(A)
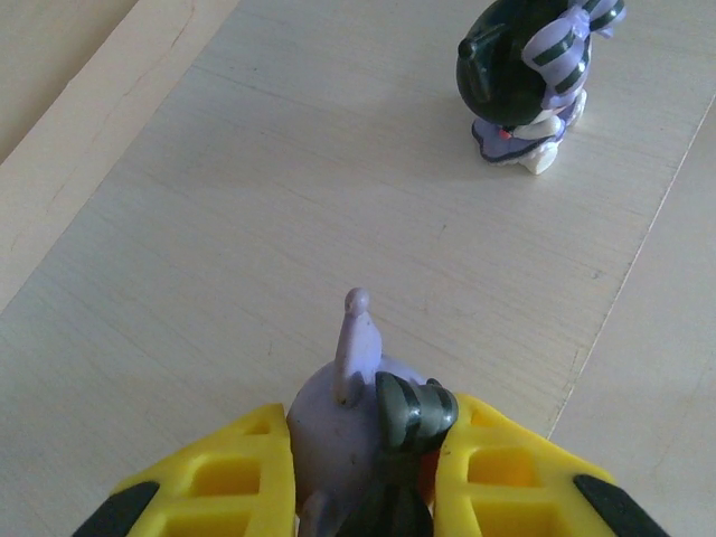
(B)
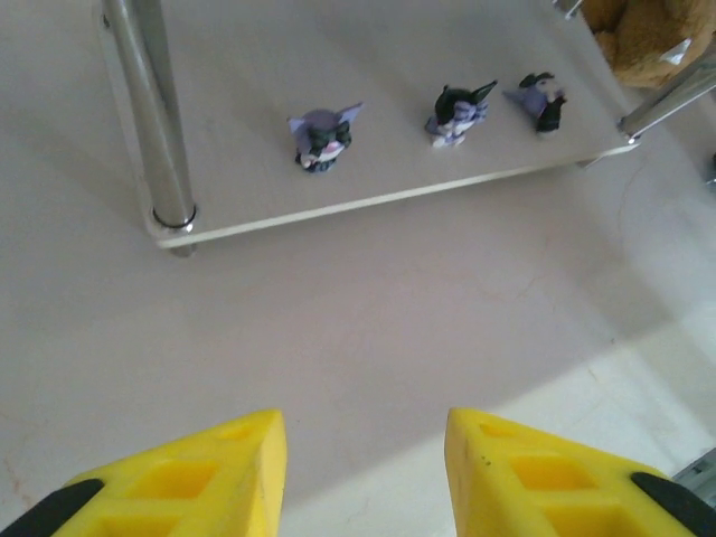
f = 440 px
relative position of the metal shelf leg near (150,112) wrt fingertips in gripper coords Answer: 8.8 centimeters to the left; 5.2 centimeters up; 12.1 centimeters forward
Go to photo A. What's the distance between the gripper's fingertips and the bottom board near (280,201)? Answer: 9.6 centimeters
